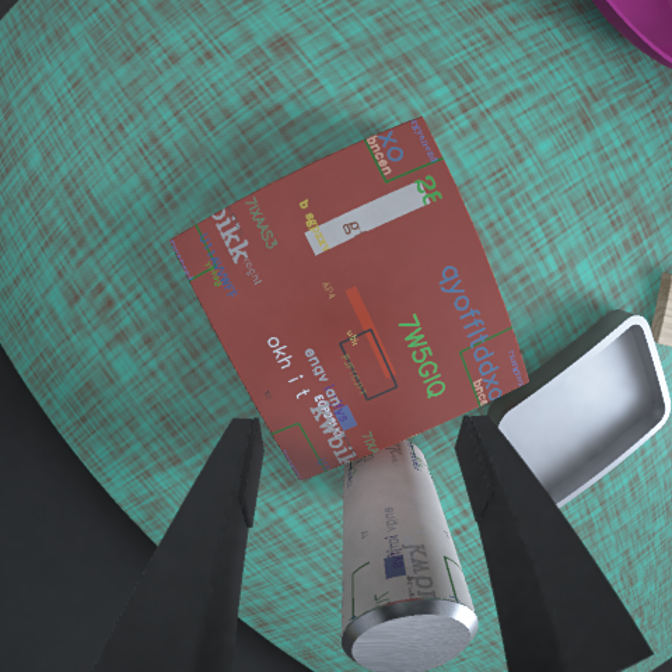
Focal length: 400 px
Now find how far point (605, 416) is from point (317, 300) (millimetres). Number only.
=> 213
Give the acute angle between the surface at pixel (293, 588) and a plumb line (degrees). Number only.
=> 90
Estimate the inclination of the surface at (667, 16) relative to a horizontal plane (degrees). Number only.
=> 1
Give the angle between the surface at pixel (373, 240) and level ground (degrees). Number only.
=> 0
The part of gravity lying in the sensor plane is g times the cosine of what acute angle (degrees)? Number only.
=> 76
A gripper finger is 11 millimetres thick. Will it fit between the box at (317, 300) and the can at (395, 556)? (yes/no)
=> no
